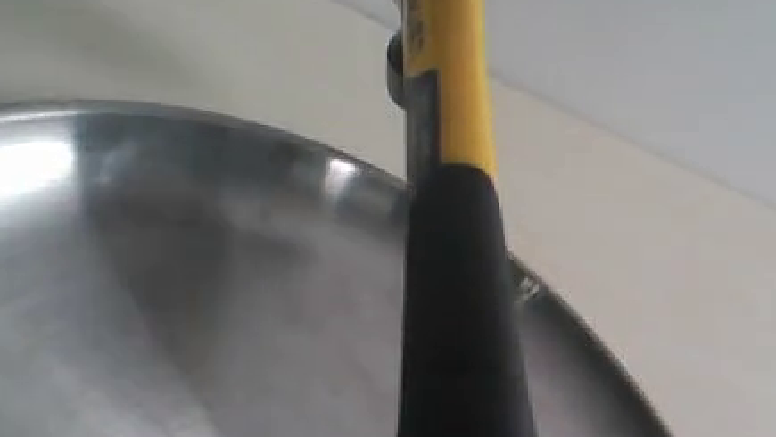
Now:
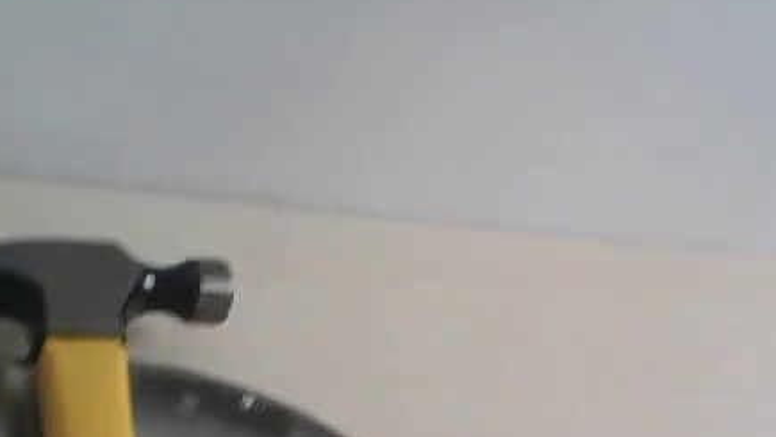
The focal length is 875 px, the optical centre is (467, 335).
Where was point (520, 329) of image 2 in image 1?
[720, 283]
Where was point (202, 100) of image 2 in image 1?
out of view
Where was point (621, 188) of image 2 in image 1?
out of view
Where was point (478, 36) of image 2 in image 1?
out of view
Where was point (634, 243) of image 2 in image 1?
out of view
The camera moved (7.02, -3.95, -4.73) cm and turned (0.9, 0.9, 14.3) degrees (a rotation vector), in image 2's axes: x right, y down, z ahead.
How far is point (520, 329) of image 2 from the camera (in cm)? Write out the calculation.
Match in image 1: (720, 283)
Lens distortion: small
With the camera's turn undone = (720, 283) rotated by (-0.9, -0.9, -14.3) degrees = (686, 238)
Disparity in x = 686 - 520 = 166 px
Pixels from centre = 686 - 467 = 219 px
Depth = (focal length × move right - pixels from centre × move ahead) / disparity = (875 × 7.02 - 219 × (-4.73)) / 166 = (6142.5 - (-1035.87)) / 166 = 7178.37 / 166 = 43.2 cm
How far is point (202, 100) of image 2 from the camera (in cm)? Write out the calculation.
Match in image 1: out of view, so can't triangulate
Depth ≈ 35.4 cm
